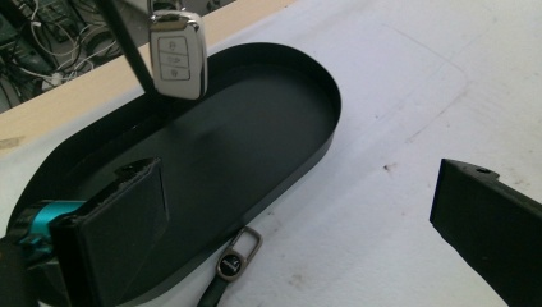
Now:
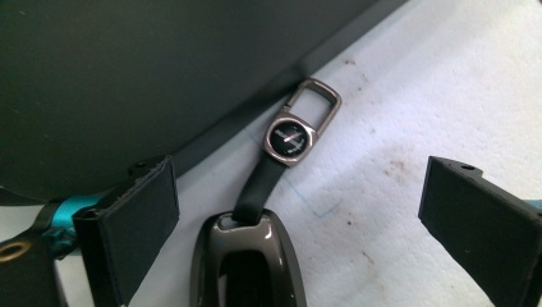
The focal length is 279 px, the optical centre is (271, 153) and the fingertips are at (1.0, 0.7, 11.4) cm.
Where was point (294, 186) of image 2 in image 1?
[234, 293]
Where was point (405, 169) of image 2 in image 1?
[302, 280]
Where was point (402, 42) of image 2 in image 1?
[302, 199]
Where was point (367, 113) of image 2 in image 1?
[280, 245]
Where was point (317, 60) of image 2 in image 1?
[251, 214]
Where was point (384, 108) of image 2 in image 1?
[290, 241]
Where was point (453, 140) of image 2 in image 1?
[332, 259]
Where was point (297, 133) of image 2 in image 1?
[235, 261]
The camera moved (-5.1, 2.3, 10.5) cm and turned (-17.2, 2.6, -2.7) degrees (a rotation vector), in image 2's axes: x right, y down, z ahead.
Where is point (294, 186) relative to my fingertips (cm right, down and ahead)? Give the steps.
In image 1: (234, 293)
Lens distortion: small
Corrected for the turn = (234, 293) rotated by (17.2, -2.6, 2.7) degrees = (221, 198)
Disparity in x = 221 - 294 = -73 px
Pixels from centre = 221 - 271 = -50 px
Depth = (focal length · move right - pixels from centre · move ahead) / disparity = (279 · (-5.1) - (-50) · 10.5) / (-73) = (-1422.9 - (-525)) / (-73) = -897.9 / (-73) = 12.3 cm
Right of the camera = (x - centre x) · depth / focal length = (294 - 271) · 12.3 / 279 = 1.0 cm
Down from the camera = (y - centre y) · depth / focal length = (186 - 153) · 12.3 / 279 = 1.5 cm
From the fingertips = (right, down, depth) - fingertips = (1.0, 1.5, 12.3) - (1.0, 0.7, 11.4) = (0.0, 0.8, 0.9) cm
Between the fingers? maybe
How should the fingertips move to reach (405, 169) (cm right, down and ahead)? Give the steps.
In image 1: (302, 280)
Lens distortion: small
Corrected for the turn = (302, 280) rotated by (17.2, -2.6, 2.7) degrees = (284, 189)
Disparity in x = 284 - 405 = -121 px
Pixels from centre = 284 - 271 = 13 px
Depth = (focal length · move right - pixels from centre · move ahead) / disparity = (279 · (-5.1) - 13 · 10.5) / (-121) = (-1422.9 - 136.5) / (-121) = -1559.4 / (-121) = 12.9 cm
Right of the camera = (x - centre x) · depth / focal length = (405 - 271) · 12.9 / 279 = 6.2 cm
Down from the camera = (y - centre y) · depth / focal length = (169 - 153) · 12.9 / 279 = 0.7 cm
From the fingertips = (right, down, depth) - fingertips = (6.2, 0.7, 12.9) - (1.0, 0.7, 11.4) = (5.2, 0.0, 1.5) cm
Between the fingers? no
